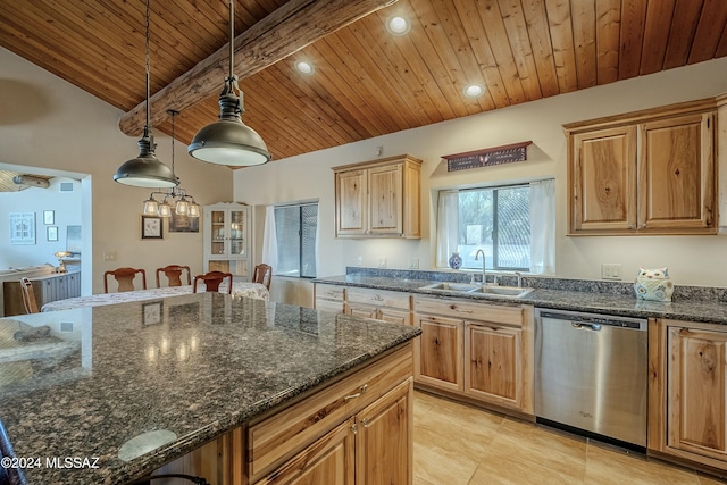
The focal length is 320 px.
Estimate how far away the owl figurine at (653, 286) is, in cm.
228.5
